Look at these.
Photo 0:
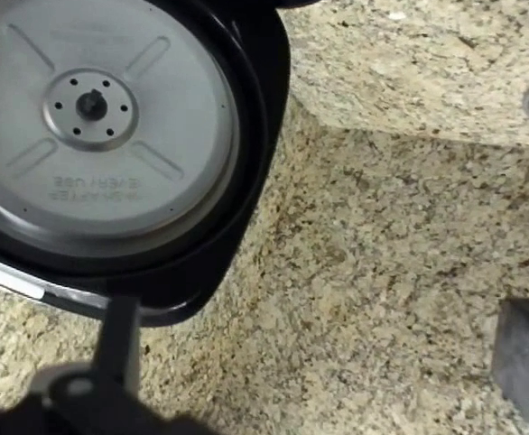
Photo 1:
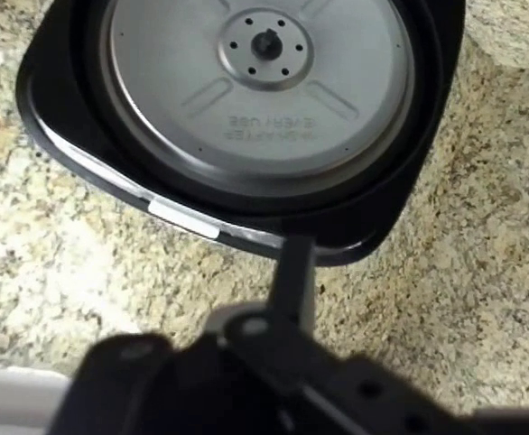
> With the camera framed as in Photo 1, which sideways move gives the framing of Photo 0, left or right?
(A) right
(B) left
A
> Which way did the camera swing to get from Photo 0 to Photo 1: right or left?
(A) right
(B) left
B
